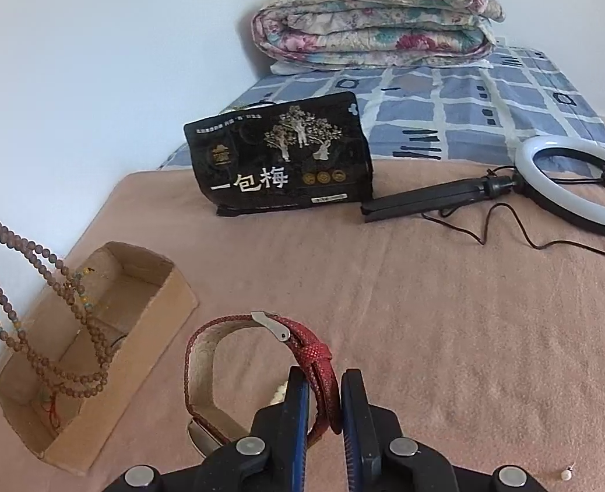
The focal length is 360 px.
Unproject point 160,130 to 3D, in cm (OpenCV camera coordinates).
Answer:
(-33.9, -28.1, 78.2)

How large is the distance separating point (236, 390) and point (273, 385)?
0.118 ft

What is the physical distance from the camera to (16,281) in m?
0.476

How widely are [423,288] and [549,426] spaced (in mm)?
186

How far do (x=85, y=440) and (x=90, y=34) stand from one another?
717mm

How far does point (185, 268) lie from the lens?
1.501ft

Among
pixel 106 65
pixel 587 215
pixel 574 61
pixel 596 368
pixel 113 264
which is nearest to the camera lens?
pixel 596 368

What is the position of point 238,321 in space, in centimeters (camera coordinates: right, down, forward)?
(-2.5, 2.9, 13.4)

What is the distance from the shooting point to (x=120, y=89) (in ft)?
2.136

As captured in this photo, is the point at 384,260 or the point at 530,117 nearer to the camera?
the point at 384,260

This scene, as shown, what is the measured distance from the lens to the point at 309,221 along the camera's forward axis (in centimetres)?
47.0

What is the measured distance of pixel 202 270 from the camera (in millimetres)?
447

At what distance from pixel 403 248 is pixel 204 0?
3.016ft

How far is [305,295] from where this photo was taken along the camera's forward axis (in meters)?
0.378

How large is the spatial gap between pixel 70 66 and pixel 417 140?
2.216ft

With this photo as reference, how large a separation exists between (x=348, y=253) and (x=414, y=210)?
10.0cm

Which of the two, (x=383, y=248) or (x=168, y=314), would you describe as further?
(x=383, y=248)

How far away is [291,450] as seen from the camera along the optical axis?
74 millimetres

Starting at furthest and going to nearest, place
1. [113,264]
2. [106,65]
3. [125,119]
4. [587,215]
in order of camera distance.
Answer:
[125,119] → [106,65] → [113,264] → [587,215]

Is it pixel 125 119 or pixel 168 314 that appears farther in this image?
pixel 125 119

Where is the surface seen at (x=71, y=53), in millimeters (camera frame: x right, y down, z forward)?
(-447, -386, 517)

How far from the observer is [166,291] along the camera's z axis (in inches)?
13.78

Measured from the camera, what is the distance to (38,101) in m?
0.478
